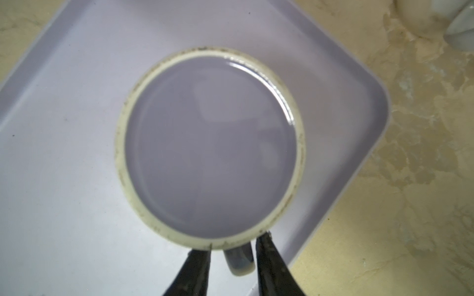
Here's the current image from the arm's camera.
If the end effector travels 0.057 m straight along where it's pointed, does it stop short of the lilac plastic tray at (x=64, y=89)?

yes

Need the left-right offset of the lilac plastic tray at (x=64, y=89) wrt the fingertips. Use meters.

0.144 m to the left

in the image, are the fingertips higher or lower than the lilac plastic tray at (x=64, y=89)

lower

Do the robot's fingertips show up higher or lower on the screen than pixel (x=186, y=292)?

higher

